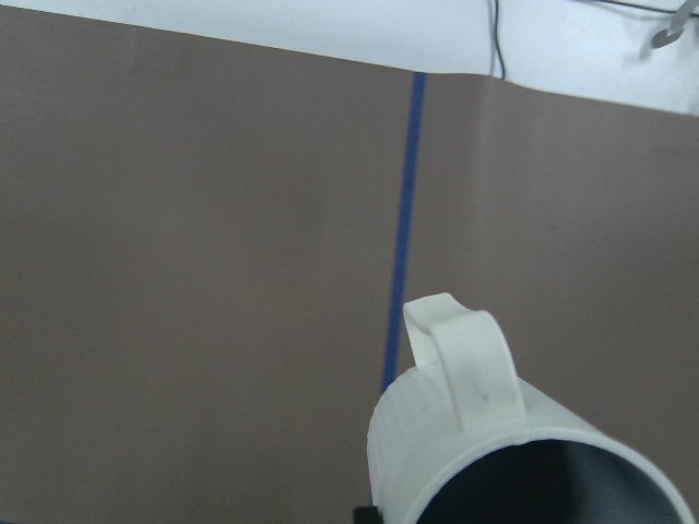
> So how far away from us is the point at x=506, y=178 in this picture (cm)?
42.5 centimetres.
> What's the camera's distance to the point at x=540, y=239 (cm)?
42.3 centimetres.
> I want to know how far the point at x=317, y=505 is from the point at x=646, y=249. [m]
0.343 metres.
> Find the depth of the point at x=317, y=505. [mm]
391 millimetres.
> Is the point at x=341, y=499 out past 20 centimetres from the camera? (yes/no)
Yes.
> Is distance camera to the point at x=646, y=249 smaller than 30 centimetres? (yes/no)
No.
